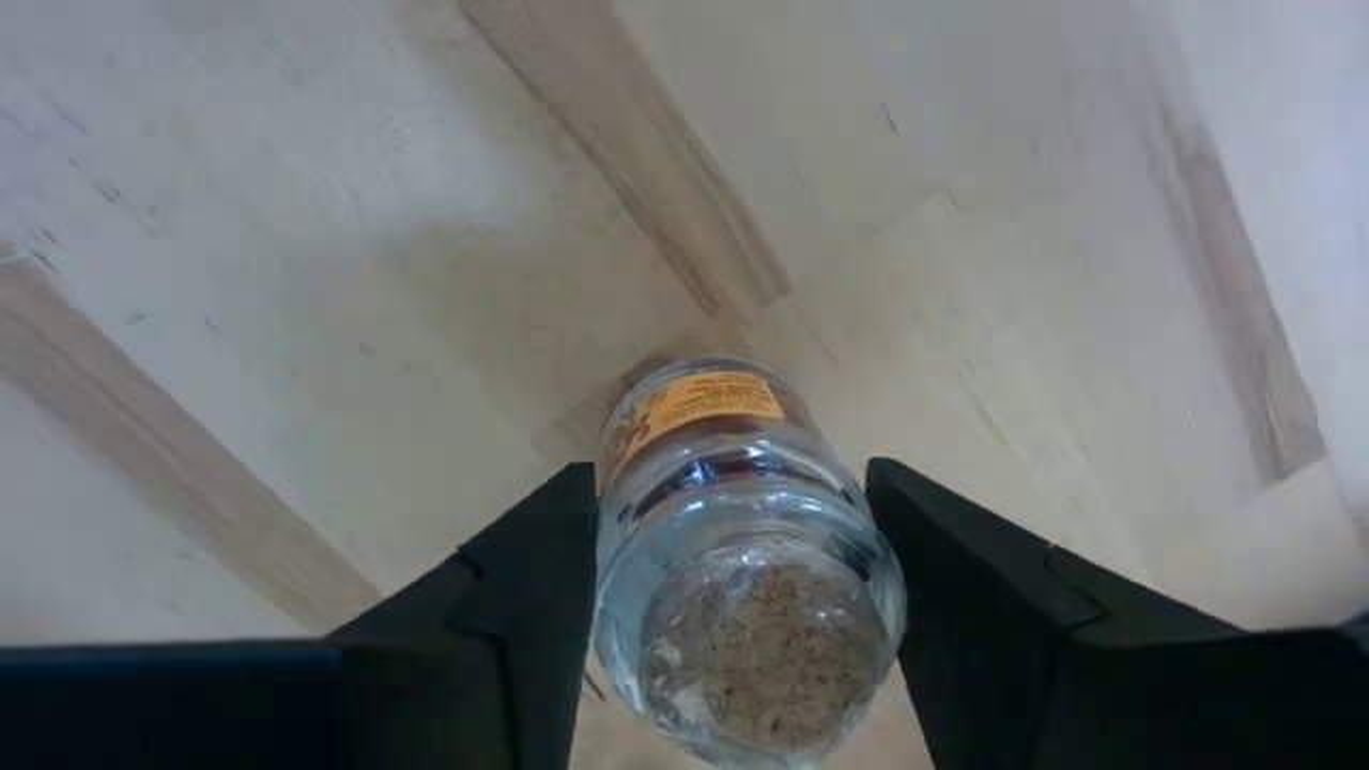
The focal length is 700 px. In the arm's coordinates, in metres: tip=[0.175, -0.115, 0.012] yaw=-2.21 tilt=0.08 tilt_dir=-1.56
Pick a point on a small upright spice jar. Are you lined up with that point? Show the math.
Small upright spice jar: pixel (747, 576)
Spot straight below the gripper: (746, 497)
Gap right in the image ≈ -0.005 m
Gap up in the image ≈ 0.009 m, after correcting for the viewing angle (in raw pixels, the point is below the landing spot)
Image right, in the arm's axes = (cos(yaw), sin(yaw)) = (cos(-2.21), sin(-2.21)) = (-0.597, -0.803)
Image up, in the arm's axes = (-sin(yaw), cos(yaw)) = (0.803, -0.597)
Move = gap right × image right + gap up × image up = -0.005 × (-0.597, -0.803) + 0.009 × (0.803, -0.597) = (0.010, -0.001) m
New position = tip + move = (0.175, -0.115) + (0.010, -0.001) = (0.185, -0.116) m
Distance to move = √(0.010² + (-0.001)²) = 0.010 m
Lined up (within 0.02 m)? 0.010 < 0.02, so yes
